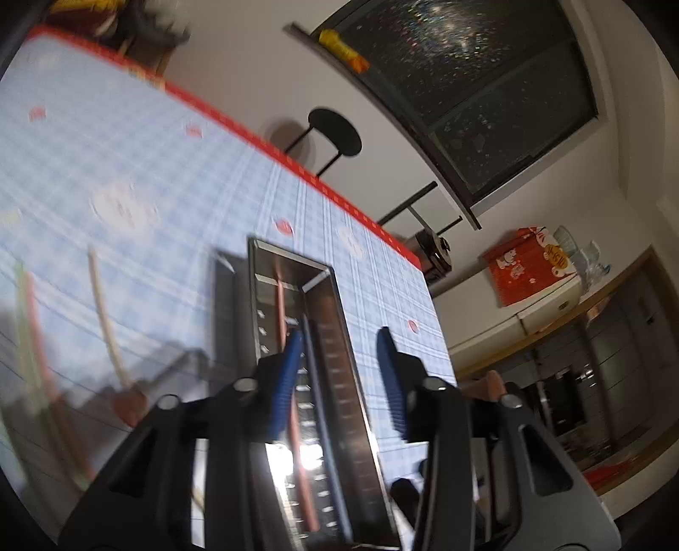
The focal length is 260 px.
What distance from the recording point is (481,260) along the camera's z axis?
1.80 meters

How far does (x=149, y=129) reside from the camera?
8.06 inches

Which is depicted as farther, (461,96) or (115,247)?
(461,96)

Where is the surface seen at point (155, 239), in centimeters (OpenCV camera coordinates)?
(-14.6, -2.6, 16.9)

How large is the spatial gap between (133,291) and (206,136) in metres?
0.24

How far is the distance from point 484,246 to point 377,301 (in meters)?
1.68

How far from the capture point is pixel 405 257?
0.58 metres

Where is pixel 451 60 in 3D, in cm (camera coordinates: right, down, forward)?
(53.6, -101.4, 85.6)

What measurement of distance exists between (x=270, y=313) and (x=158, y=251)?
110 mm

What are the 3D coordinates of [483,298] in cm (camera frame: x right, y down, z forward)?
(97.2, 17.9, 157.4)

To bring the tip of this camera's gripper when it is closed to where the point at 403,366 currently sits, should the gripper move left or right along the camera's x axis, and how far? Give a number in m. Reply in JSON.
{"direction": "right", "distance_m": 0.023}

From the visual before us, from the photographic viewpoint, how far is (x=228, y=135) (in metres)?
0.32

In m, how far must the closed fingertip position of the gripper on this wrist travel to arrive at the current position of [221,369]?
0.10

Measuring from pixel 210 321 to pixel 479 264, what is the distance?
2.04 metres

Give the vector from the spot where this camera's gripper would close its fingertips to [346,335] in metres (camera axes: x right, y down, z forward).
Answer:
(0.006, 0.019, 0.091)

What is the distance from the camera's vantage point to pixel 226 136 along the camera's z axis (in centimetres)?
31.1

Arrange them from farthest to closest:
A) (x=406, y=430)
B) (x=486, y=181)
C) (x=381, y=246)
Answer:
(x=486, y=181)
(x=381, y=246)
(x=406, y=430)

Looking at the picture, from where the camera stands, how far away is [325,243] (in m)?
0.35

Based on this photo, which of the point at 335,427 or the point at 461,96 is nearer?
the point at 335,427

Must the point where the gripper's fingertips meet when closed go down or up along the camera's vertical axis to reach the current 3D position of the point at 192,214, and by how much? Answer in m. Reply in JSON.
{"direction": "up", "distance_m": 0.088}

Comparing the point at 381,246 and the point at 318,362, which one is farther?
the point at 381,246

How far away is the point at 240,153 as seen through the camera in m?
0.32

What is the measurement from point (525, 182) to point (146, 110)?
184.3cm

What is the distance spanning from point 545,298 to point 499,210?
644 mm

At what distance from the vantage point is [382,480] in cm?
15.3

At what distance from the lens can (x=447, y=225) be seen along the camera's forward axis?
1.53 meters

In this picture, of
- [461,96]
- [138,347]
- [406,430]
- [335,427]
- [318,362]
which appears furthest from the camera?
[461,96]
